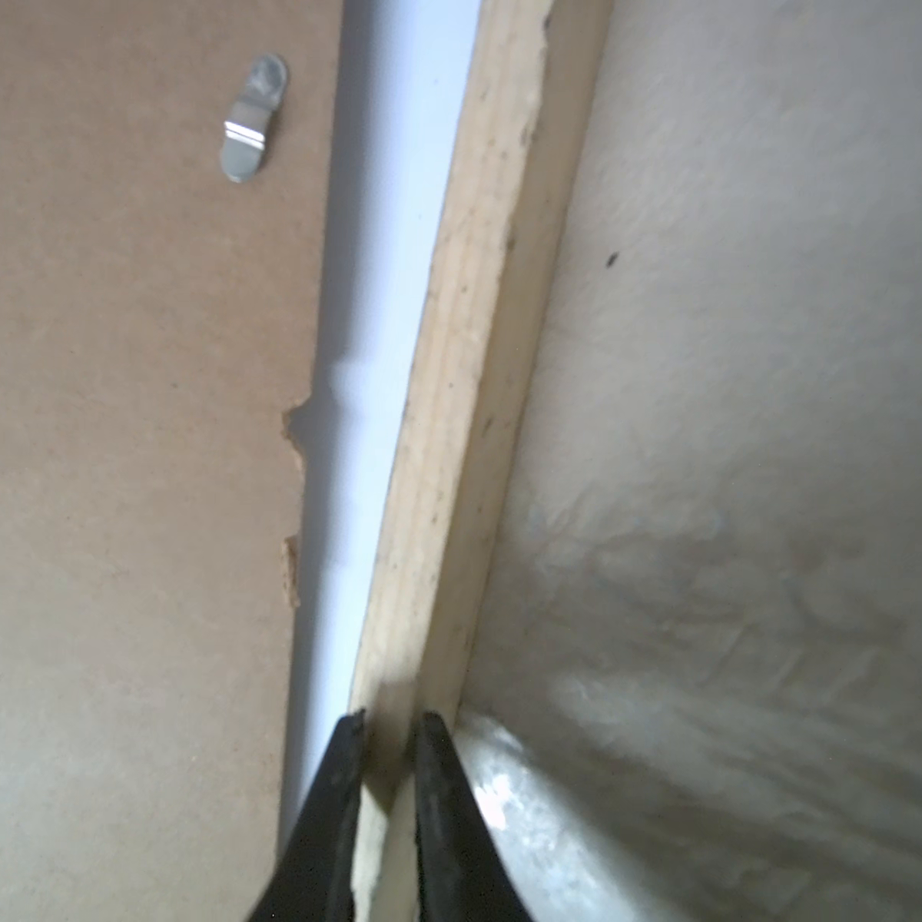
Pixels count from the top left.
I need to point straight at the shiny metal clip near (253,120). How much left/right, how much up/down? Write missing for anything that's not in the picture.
1.0 inches to the left, then 3.8 inches up

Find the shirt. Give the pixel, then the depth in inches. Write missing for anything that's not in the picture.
missing

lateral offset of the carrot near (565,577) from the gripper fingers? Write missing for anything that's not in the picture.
missing

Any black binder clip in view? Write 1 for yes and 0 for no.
0

